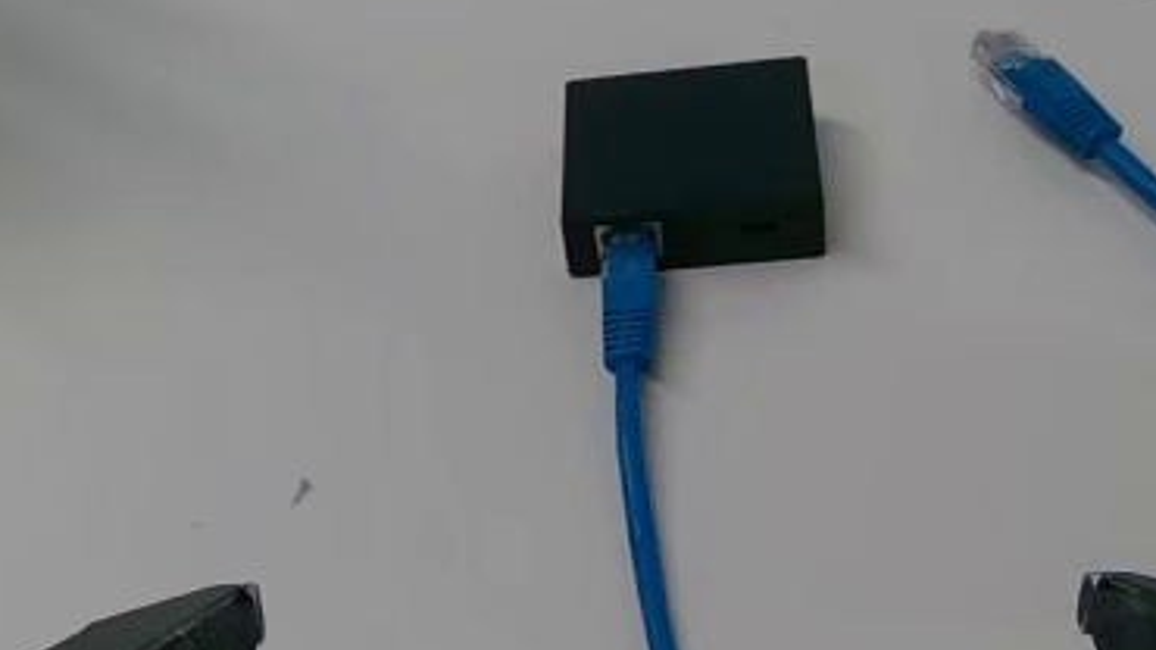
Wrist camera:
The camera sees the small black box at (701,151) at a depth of 25.4 cm.
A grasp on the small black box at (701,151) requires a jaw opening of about 5.1 cm.
